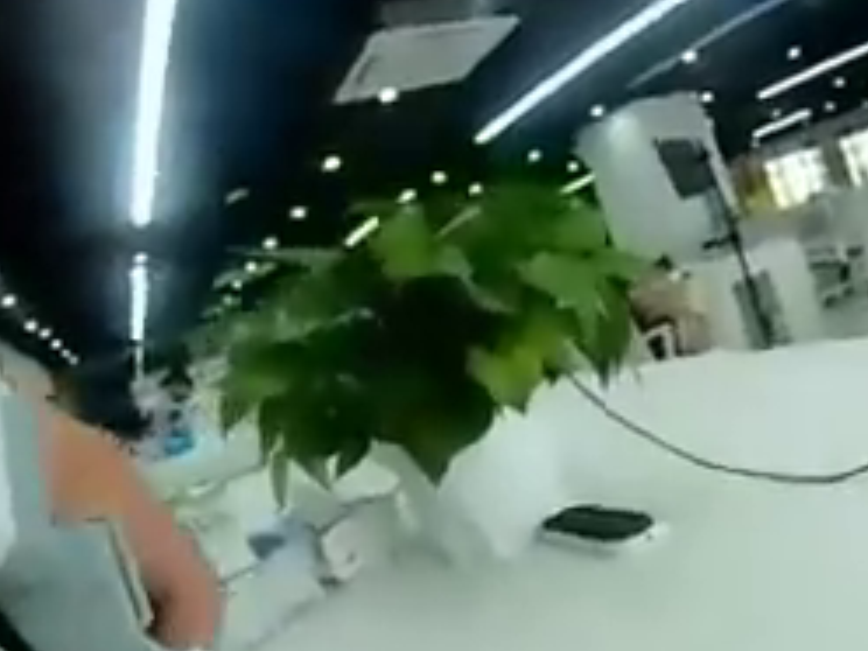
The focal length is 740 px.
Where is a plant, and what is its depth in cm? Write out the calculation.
Pixel: (404, 337)
Edge pixels: (226, 416), (642, 260)
Apparent size = sqrt((642 - 226)^2 + (416 - 260)^2) = 444 px
Actual size ≈ 34.0 cm
Distance = focal length * actual size / apparent size = 740 * 34.0 / 444 = 56.7 cm
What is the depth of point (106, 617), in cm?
14.2
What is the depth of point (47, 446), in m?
0.157
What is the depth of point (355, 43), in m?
3.972
